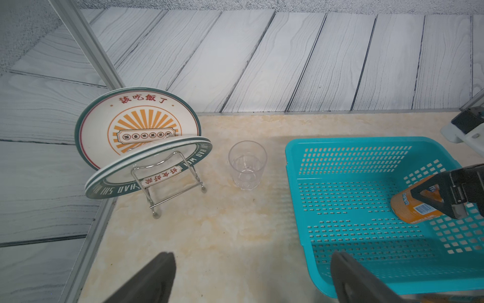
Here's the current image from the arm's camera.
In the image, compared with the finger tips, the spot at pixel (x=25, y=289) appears lower.
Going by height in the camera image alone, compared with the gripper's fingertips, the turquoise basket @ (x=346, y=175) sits higher.
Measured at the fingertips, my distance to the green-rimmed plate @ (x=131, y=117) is 30 cm.
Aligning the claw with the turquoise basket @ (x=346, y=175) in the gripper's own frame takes 25 cm right and 14 cm down.
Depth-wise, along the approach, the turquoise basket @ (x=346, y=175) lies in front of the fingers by 30 cm.
